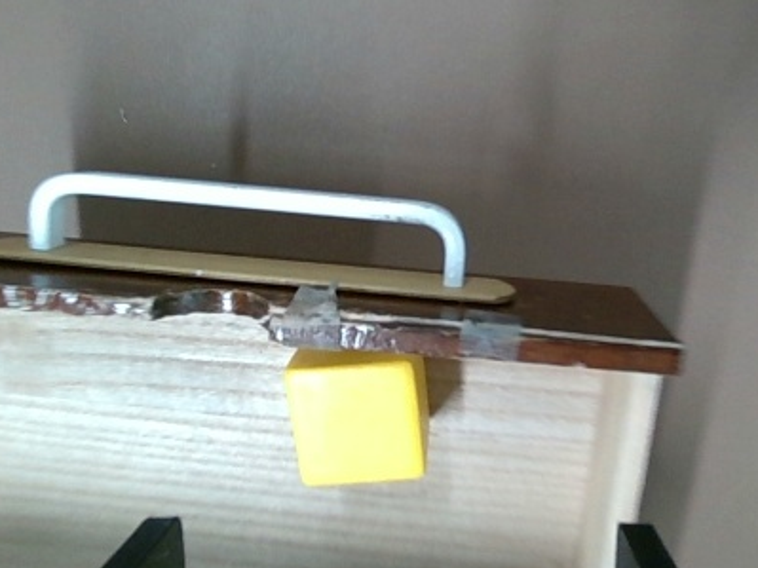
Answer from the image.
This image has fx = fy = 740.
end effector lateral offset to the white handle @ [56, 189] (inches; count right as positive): -5
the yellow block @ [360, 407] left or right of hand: left
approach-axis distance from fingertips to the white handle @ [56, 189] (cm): 12
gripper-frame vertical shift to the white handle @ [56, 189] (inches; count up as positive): 3
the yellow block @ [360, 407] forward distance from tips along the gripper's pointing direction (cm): 11
